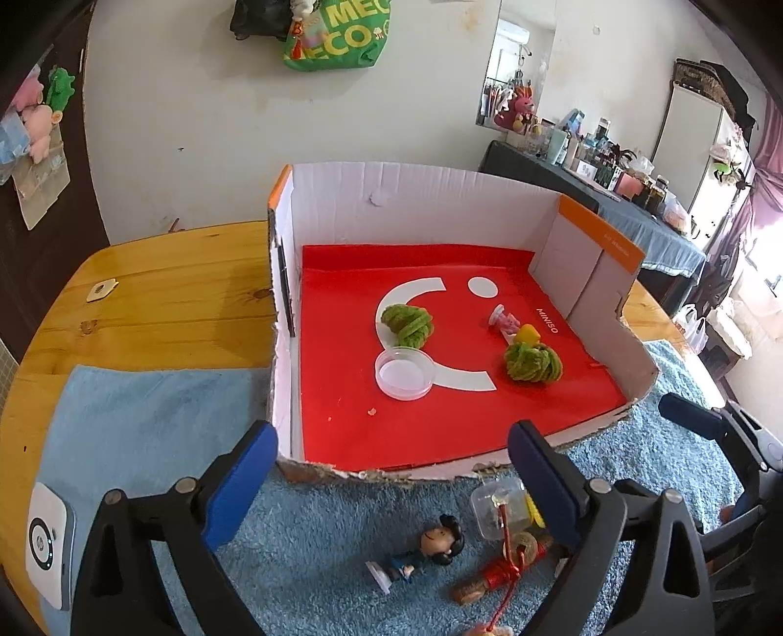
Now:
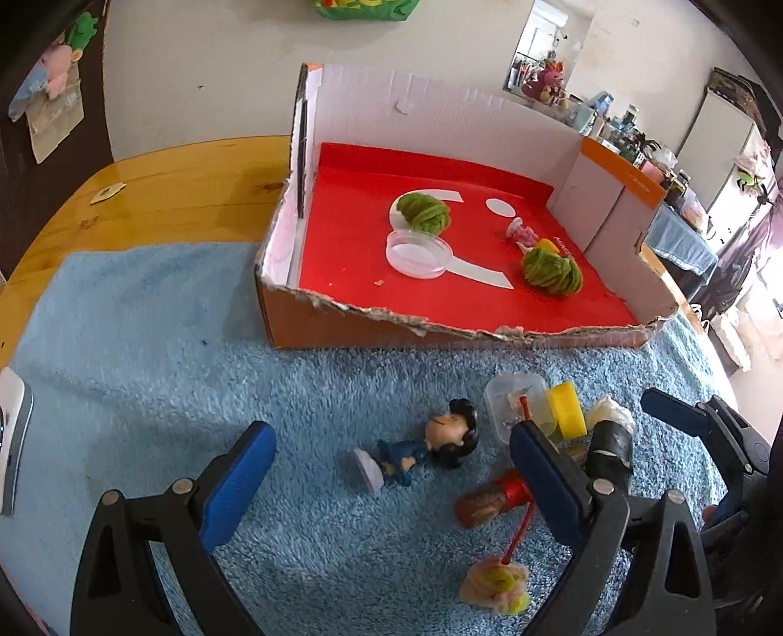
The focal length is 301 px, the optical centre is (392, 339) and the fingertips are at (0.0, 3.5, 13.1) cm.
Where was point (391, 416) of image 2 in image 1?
[393, 529]
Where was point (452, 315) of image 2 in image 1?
[439, 441]
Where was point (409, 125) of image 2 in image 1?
[386, 216]
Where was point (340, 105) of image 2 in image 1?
[316, 206]
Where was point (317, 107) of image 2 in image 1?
[294, 213]
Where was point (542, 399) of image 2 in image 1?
[520, 501]
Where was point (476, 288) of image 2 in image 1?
[461, 398]
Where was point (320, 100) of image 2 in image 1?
[295, 204]
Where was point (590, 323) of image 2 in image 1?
[572, 413]
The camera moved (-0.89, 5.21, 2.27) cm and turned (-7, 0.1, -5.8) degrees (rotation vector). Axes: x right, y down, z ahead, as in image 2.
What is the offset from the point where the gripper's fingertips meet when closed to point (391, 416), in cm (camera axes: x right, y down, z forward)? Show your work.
Match in image 1: (393, 529)
Lens distortion: too large to triangulate
Depth ≈ 13.0 cm
Right of the camera = (x - centre x) × depth / focal length = (391 - 392) × 13.0 / 301 = 0.0 cm
Down from the camera = (y - centre y) × depth / focal length = (416 - 339) × 13.0 / 301 = 3.3 cm
Offset = (right, down, depth) - fingertips = (0.0, 3.3, 13.0) - (0.0, 3.5, 13.1) = (0.0, -0.2, -0.1) cm
Would the fingertips close on that exact spot? yes
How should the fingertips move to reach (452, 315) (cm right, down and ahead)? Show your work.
Match in image 1: (439, 441)
Lens distortion: small
Without the rotation = (439, 441) rotated by (7, -0.1, 5.8) degrees = (429, 405)
Disparity in y = 405 - 315 = 90 px
Pixels from centre = 405 - 339 = 66 px
Depth = (focal length × move down - pixels from centre × move ahead) / disparity = (301 × 5.21 - 66 × 2.27) / 90 = (1568.21 - 149.82) / 90 = 1418.39 / 90 = 15.8 cm
Right of the camera = (x - centre x) × depth / focal length = (452 - 392) × 15.8 / 301 = 3.1 cm
Down from the camera = (y - centre y) × depth / focal length = (315 - 339) × 15.8 / 301 = -1.3 cm
Offset = (right, down, depth) - fingertips = (3.1, -1.3, 15.8) - (0.0, 3.5, 13.1) = (3.1, -4.8, 2.7) cm
Would the fingertips close on that exact spot? no
